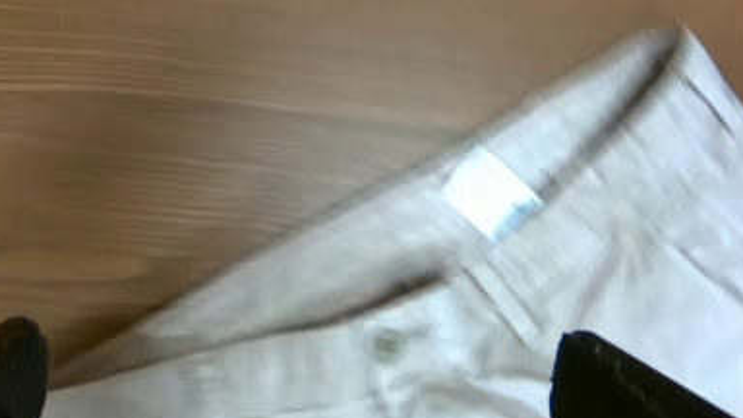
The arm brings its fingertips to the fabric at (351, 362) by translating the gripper 0.025 m to the right, 0.184 m down and 0.174 m forward.
